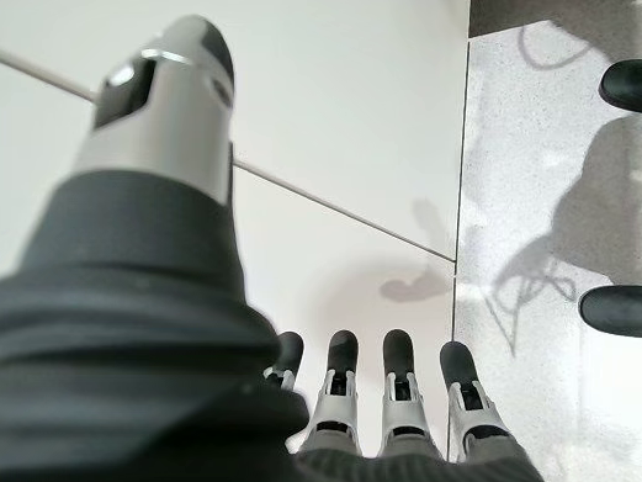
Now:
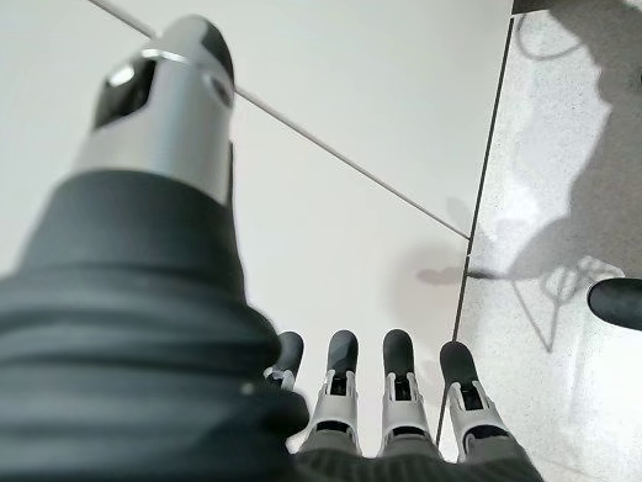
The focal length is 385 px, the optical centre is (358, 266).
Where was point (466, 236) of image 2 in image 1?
[450, 258]
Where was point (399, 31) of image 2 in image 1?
[367, 66]
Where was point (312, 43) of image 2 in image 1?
[281, 88]
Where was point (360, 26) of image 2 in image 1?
[328, 65]
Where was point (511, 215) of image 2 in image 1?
[492, 232]
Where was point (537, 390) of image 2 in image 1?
[543, 409]
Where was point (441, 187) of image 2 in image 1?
[423, 215]
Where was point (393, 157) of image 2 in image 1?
[374, 192]
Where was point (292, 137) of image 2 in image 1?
[269, 188]
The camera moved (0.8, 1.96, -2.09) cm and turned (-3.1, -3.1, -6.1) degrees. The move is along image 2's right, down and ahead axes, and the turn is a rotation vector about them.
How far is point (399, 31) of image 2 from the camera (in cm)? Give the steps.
Match in image 1: (367, 66)
Lens distortion: small
With the camera's turn undone = (367, 66) rotated by (3.1, 3.1, 6.1) degrees = (412, 41)
Shift in x = 412 - 399 = 13 px
Pixels from centre = 412 - 358 = 54 px
Depth = (focal length * move right - pixels from centre * move ahead) / shift = (385 * 0.8 - 54 * (-2.09)) / 13 = (308 - (-112.86)) / 13 = 420.86 / 13 = 32.4 cm
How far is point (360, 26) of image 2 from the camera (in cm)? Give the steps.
Match in image 1: (328, 65)
Lens distortion: small
With the camera's turn undone = (328, 65) rotated by (3.1, 3.1, 6.1) degrees = (372, 37)
Shift in x = 372 - 360 = 12 px
Pixels from centre = 372 - 358 = 14 px
Depth = (focal length * move right - pixels from centre * move ahead) / shift = (385 * 0.8 - 14 * (-2.09)) / 12 = (308 - (-29.26)) / 12 = 337.26 / 12 = 28.1 cm
